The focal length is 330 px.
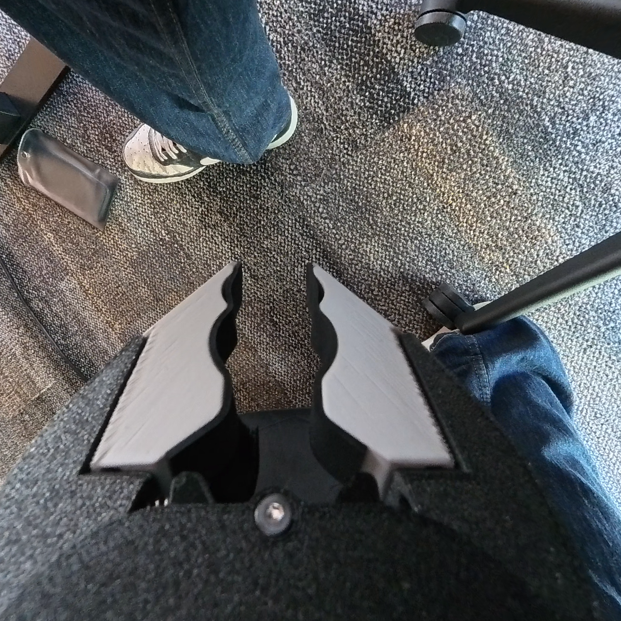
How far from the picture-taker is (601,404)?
563 millimetres

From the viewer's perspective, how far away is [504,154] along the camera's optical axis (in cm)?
48.2

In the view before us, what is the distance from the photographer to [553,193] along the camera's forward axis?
1.599ft

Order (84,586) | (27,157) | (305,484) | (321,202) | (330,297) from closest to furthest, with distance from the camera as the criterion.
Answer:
(84,586), (330,297), (305,484), (321,202), (27,157)

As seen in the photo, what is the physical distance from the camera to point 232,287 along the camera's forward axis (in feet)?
0.38

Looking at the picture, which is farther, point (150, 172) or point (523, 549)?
point (150, 172)

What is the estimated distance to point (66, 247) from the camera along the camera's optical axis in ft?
2.12

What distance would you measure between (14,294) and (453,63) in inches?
37.85

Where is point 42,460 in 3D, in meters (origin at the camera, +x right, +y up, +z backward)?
(-0.051, -0.028, -0.059)

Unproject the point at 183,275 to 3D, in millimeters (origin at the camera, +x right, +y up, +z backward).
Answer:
(-249, 71, -622)

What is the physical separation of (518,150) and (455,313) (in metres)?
0.24

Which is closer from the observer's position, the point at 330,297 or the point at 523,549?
the point at 523,549

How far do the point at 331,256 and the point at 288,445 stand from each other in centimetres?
32.5

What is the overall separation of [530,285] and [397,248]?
0.18 meters

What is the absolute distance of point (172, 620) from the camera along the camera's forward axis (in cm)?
4.1

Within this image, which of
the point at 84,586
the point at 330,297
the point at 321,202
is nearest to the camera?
the point at 84,586

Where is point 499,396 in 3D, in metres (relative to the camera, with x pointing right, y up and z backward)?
(0.211, -0.096, -0.407)

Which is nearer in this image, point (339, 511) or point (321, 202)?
point (339, 511)

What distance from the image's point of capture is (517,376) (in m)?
0.42

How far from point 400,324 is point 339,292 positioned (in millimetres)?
488

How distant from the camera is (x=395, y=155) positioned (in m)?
0.50

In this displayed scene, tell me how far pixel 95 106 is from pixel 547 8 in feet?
2.18

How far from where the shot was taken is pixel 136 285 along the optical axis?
0.65 m
